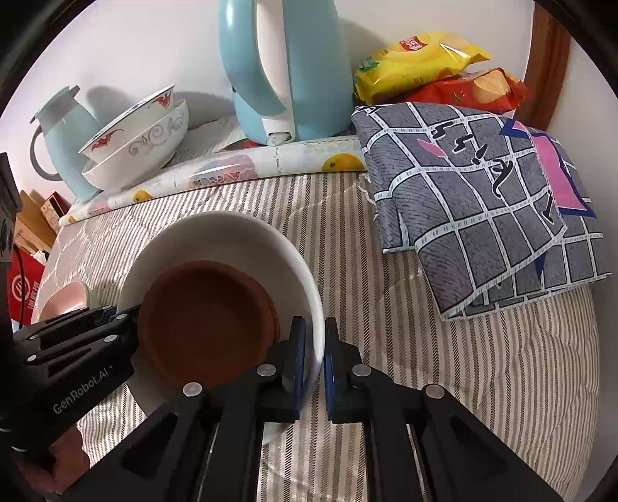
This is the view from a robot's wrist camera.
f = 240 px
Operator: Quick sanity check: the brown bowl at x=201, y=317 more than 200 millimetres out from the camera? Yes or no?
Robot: No
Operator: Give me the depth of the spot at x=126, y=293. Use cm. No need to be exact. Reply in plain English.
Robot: The estimated depth of the spot at x=126, y=293 from the camera is 11 centimetres.
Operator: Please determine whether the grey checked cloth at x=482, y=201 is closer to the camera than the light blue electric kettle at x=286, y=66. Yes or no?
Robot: Yes
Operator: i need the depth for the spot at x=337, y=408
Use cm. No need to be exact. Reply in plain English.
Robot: In this image, the depth of the spot at x=337, y=408 is roughly 7 centimetres.
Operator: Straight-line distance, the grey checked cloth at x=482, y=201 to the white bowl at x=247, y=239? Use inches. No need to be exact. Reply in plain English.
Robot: The vector from the grey checked cloth at x=482, y=201 to the white bowl at x=247, y=239 has a length of 6 inches.
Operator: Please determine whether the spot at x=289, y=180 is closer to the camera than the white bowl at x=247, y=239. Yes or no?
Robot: No
